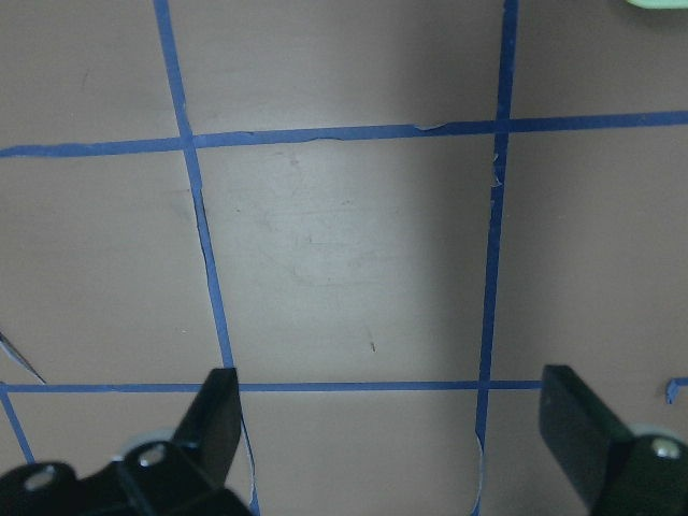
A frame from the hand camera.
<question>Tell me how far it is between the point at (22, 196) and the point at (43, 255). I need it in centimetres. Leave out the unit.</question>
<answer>5.4</answer>
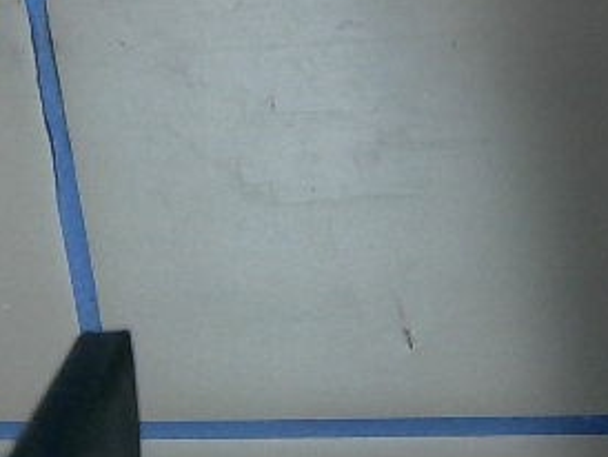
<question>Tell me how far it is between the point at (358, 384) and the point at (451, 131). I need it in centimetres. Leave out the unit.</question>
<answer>12.4</answer>
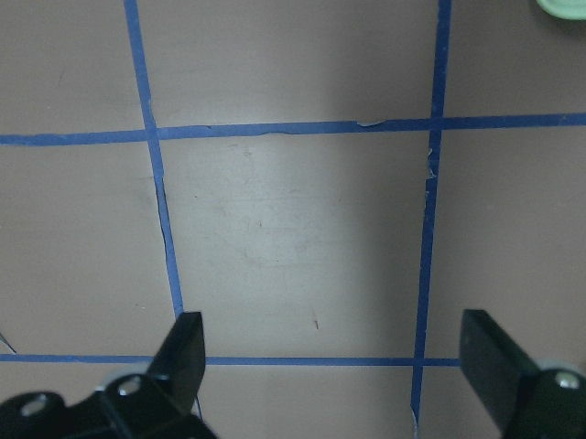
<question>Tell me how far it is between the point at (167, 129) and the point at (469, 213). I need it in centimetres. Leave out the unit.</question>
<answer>27.2</answer>
